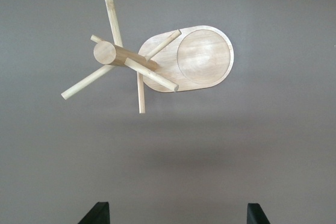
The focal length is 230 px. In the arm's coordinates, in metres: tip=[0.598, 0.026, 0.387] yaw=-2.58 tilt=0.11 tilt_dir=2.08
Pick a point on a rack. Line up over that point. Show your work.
Rack: pixel (204, 56)
Spot straight below the gripper: (191, 112)
Gap right in the picture ≈ 0.034 m
Gap up in the picture ≈ 0.125 m
Picture right, in the arm's axes = (cos(yaw), sin(yaw)) = (cos(-2.58), sin(-2.58)) = (-0.846, -0.533)
Picture up, in the arm's axes = (-sin(yaw), cos(yaw)) = (0.533, -0.846)
Move = gap right · picture right + gap up · picture up = 0.034 · (-0.846, -0.533) + 0.125 · (0.533, -0.846) = (0.038, -0.124) m
Target = tip + move = (0.598, 0.026) + (0.038, -0.124) = (0.636, -0.098) m
Length of the move = √(0.038² + (-0.124)²) = 0.130 m
Already lined up (within 0.02 m)? 0.130 ≥ 0.02, so no
